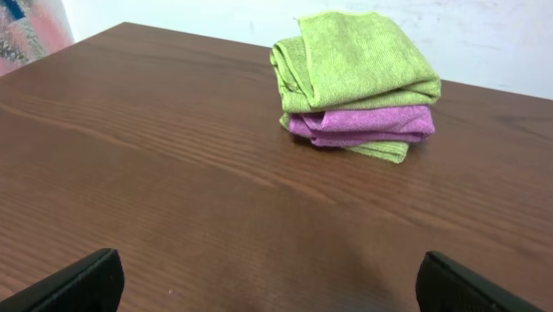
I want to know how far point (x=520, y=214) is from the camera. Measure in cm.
Maybe 32.7 cm.
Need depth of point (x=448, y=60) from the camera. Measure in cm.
Around 56.8 cm.
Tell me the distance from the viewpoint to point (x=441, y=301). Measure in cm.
That's 8.4 cm.
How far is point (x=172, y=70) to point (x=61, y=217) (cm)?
About 31.3 cm, straight-line.
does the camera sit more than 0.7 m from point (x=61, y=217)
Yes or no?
no
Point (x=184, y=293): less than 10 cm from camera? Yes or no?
no
